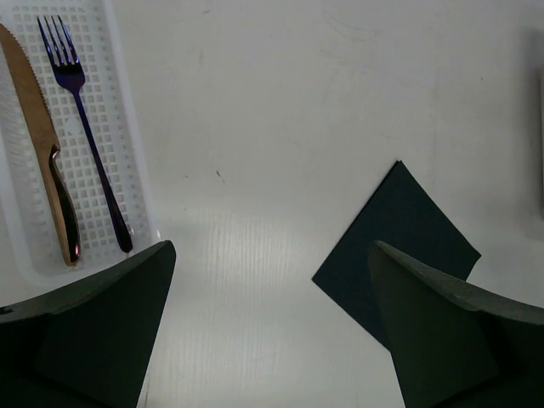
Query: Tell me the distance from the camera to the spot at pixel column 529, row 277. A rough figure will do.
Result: 531 mm.
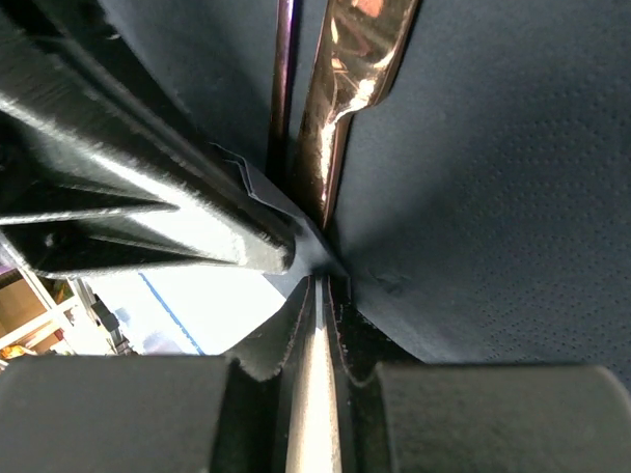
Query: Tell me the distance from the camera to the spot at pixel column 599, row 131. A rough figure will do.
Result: 65 mm.
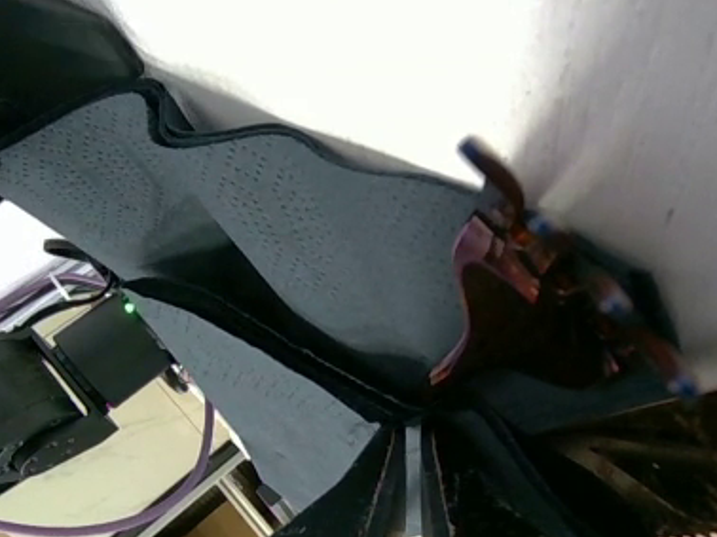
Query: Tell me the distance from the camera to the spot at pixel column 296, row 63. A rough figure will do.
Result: 128 mm.
